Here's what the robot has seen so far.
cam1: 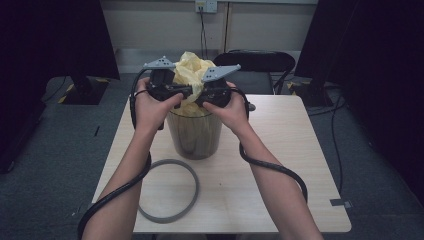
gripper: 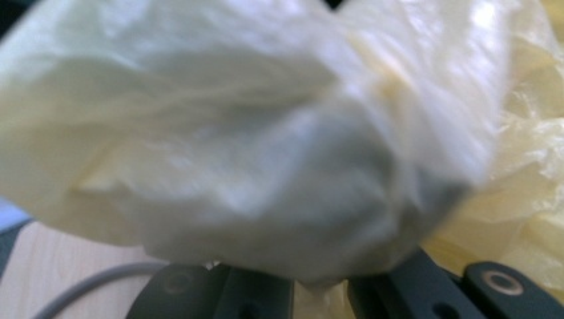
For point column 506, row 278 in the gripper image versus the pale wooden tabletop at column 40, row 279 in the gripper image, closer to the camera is point column 506, row 278 in the gripper image.
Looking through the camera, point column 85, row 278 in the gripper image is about 347 mm away.
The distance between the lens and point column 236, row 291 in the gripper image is 58 mm.
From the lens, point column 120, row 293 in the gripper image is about 339 mm away.
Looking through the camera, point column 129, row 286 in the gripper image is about 346 mm away.
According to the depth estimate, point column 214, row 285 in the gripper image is 62 mm from the camera.
